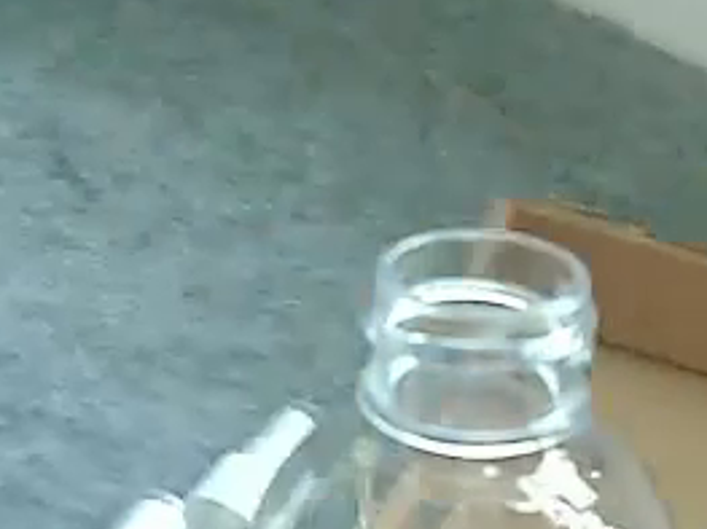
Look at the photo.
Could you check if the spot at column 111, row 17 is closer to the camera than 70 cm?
yes

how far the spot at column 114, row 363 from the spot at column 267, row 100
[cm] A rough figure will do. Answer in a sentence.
Between the spot at column 114, row 363 and the spot at column 267, row 100, the distance is 12 cm.

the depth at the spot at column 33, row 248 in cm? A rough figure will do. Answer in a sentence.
The z-distance from the camera to the spot at column 33, row 248 is 36 cm.

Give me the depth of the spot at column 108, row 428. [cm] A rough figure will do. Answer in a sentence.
The range from the camera to the spot at column 108, row 428 is 32 cm.

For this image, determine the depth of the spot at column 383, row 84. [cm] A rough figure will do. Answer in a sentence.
The spot at column 383, row 84 sits 43 cm from the camera.

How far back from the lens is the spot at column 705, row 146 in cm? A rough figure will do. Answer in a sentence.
In this image, the depth of the spot at column 705, row 146 is roughly 42 cm.

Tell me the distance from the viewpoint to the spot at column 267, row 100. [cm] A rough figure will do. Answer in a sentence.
From where the picture was taken, the spot at column 267, row 100 is about 42 cm away.

